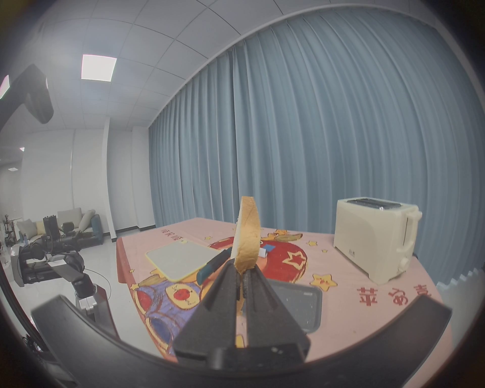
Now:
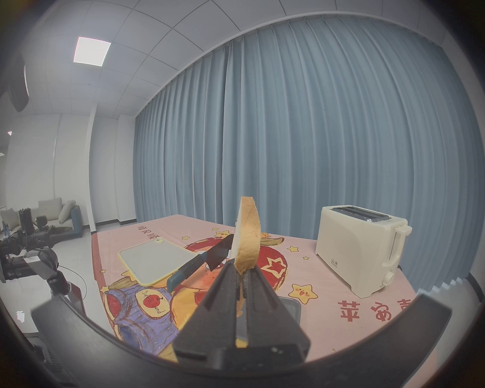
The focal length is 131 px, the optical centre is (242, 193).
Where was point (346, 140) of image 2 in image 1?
[357, 133]
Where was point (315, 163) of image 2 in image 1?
[328, 158]
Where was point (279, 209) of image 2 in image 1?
[295, 207]
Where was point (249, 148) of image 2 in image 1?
[262, 149]
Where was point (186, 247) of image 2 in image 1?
[210, 246]
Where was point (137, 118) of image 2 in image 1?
[150, 129]
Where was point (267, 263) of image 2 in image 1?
[287, 256]
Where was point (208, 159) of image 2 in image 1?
[223, 162]
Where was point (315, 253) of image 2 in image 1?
[333, 246]
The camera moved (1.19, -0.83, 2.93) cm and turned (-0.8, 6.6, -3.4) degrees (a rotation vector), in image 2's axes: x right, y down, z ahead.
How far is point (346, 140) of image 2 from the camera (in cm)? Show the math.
In image 1: (357, 133)
Lens distortion: too large to triangulate
Depth by eye ~ 65.2 cm
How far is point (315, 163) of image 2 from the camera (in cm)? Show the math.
In image 1: (328, 158)
Lens distortion: too large to triangulate
Depth by eye ~ 78.1 cm
